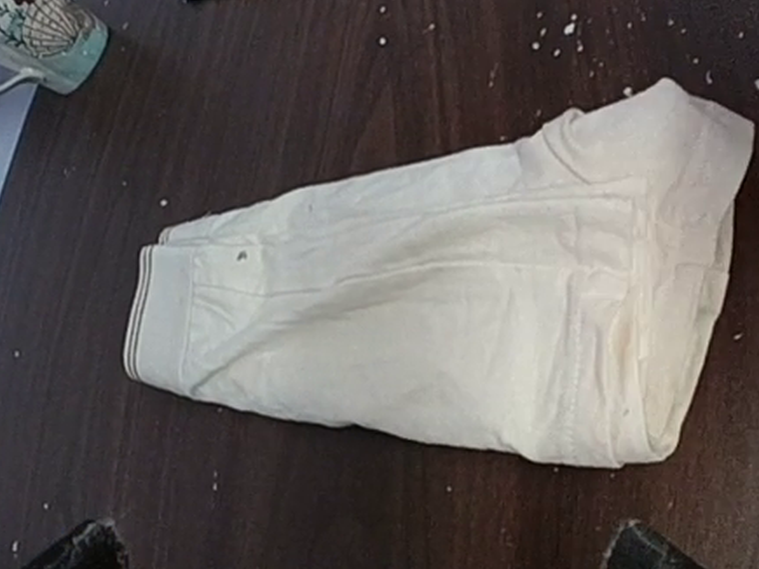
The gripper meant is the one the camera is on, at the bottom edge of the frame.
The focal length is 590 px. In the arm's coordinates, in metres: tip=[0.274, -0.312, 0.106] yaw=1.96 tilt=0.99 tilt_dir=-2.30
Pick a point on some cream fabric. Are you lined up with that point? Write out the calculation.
Cream fabric: at (517, 297)
Where the gripper would land if it went straight down: (528, 537)
Offset right in the picture ~ 0.006 m
Offset up in the picture ~ 0.072 m
Picture right, in the arm's axes = (cos(yaw), sin(yaw)) = (cos(1.96), sin(1.96)) = (-0.379, 0.925)
Picture up, in the arm's axes = (-sin(yaw), cos(yaw)) = (-0.925, -0.379)
Move = offset right * picture right + offset up * picture up = 0.006 * (-0.379, 0.925) + 0.072 * (-0.925, -0.379) = (-0.069, -0.022) m
New position = tip + move = (0.274, -0.312) + (-0.069, -0.022) = (0.205, -0.334) m
Length of the move = sqrt((-0.069)**2 + (-0.022)**2) = 0.072 m
Lined up (within 0.02 m)? 0.072 >= 0.02, so no
